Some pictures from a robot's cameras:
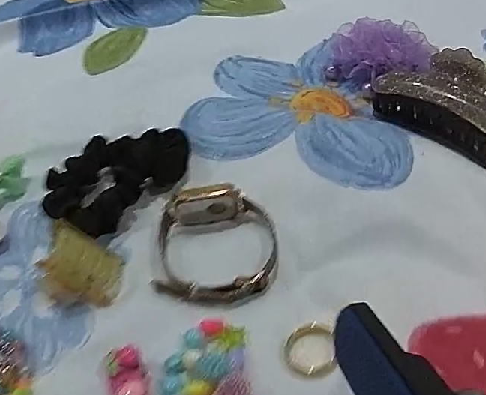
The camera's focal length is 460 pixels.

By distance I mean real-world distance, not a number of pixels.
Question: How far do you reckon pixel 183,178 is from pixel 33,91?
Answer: Estimated: 178 millimeters.

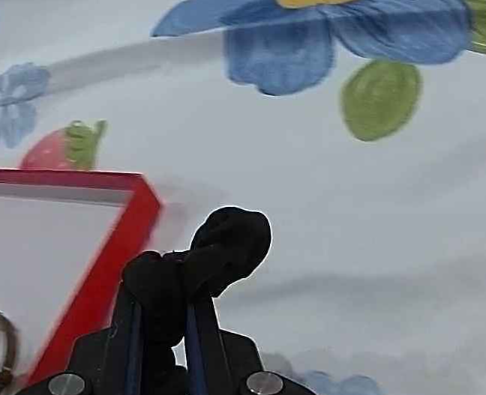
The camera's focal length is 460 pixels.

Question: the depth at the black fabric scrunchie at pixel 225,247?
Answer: The camera is 133 millimeters from the black fabric scrunchie at pixel 225,247.

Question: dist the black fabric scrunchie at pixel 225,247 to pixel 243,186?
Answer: About 134 millimeters, straight-line.

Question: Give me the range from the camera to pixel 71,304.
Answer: It's roughly 215 millimeters from the lens.

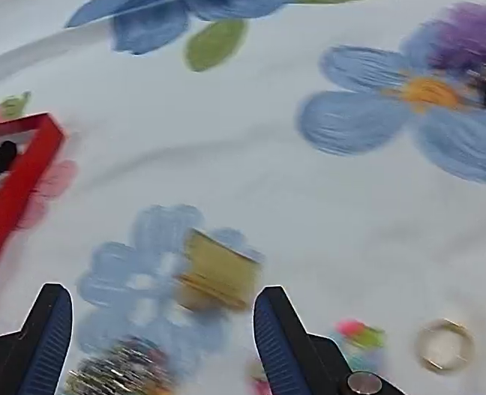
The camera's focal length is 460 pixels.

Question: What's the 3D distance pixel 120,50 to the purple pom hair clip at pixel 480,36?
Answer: About 319 millimeters apart.

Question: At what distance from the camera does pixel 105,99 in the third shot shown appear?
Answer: 378 millimeters or so.

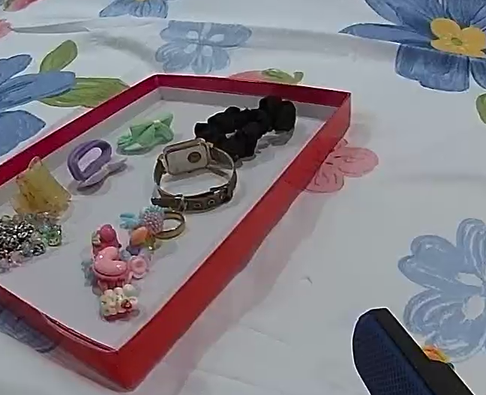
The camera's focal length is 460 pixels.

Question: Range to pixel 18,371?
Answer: 173 millimeters from the camera.

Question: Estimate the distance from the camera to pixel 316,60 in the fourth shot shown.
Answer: It's about 469 millimeters away.

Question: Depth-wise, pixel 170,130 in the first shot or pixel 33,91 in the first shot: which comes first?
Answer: Pixel 170,130 in the first shot is nearer the lens.

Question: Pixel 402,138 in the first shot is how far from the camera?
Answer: 254 millimeters from the camera.

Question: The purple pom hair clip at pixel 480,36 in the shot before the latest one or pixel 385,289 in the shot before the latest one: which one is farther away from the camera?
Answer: Farther: the purple pom hair clip at pixel 480,36 in the shot before the latest one

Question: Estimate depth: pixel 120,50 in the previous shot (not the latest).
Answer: About 418 millimeters.

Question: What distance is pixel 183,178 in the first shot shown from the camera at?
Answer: That's 261 millimeters.

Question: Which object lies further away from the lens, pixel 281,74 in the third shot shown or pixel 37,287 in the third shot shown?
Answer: It's pixel 281,74 in the third shot shown.

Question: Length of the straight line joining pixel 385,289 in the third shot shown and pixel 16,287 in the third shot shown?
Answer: Around 228 millimeters.

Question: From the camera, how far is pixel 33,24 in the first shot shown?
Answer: Roughly 410 millimeters.

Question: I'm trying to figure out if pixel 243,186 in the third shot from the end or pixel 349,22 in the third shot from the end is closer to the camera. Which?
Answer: Pixel 243,186 in the third shot from the end is closer to the camera.

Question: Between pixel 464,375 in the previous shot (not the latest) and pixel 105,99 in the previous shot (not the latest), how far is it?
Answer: ~337 millimeters

